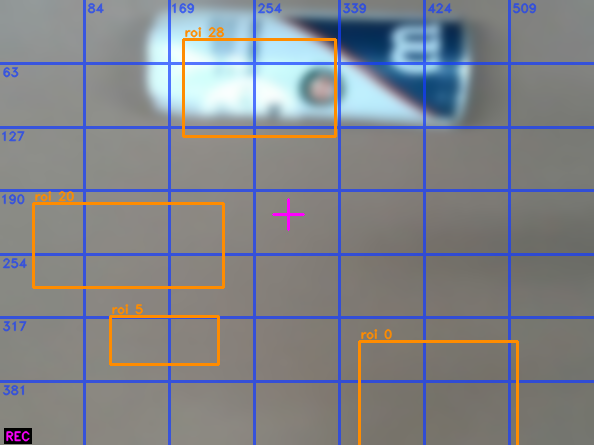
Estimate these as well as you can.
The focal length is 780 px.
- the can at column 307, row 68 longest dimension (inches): 8.4
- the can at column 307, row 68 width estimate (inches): 2.7
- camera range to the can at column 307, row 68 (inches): 19.6
